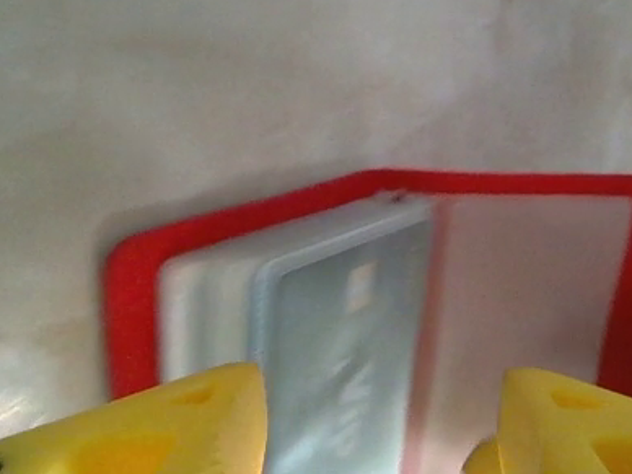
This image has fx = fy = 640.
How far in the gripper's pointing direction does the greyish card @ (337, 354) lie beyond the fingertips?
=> about 4.5 centimetres
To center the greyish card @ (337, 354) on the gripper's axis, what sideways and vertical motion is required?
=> left by 1.0 centimetres; down by 3.3 centimetres
